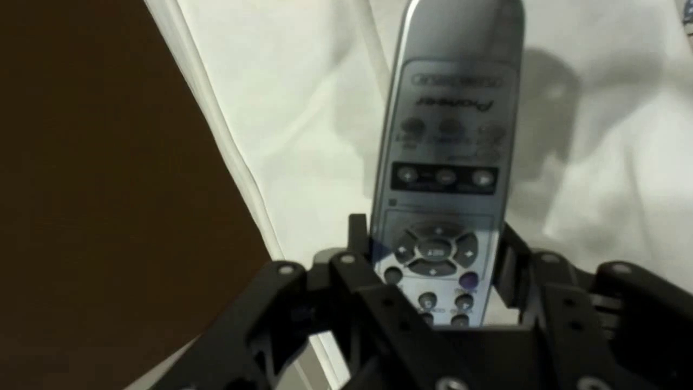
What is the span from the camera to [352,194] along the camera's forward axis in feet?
0.689

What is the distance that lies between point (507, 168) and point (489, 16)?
0.160 feet

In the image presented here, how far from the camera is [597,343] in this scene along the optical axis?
8.1 centimetres

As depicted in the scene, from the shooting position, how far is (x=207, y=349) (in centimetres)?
8.7

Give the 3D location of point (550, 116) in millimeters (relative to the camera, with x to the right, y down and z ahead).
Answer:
(92, -36, 181)

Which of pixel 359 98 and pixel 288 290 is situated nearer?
pixel 288 290

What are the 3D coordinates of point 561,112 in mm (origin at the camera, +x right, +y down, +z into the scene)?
(96, -38, 181)

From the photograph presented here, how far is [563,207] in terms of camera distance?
0.184m

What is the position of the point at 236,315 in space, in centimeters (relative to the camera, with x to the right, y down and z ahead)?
(-2.8, 2.9, 9.8)

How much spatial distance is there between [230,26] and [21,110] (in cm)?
33.3

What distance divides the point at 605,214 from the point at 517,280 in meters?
0.086

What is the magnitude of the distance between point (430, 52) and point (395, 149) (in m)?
0.033

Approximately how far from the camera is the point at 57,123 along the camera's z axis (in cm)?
42.4

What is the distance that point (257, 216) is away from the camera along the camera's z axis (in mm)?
248

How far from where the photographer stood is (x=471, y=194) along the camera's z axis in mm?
136

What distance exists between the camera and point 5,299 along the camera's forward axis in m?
0.516

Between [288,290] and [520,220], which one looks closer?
[288,290]

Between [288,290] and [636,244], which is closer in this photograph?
[288,290]

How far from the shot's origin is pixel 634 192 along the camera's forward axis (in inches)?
7.41

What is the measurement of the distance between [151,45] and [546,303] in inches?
16.89

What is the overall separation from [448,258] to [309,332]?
56 mm
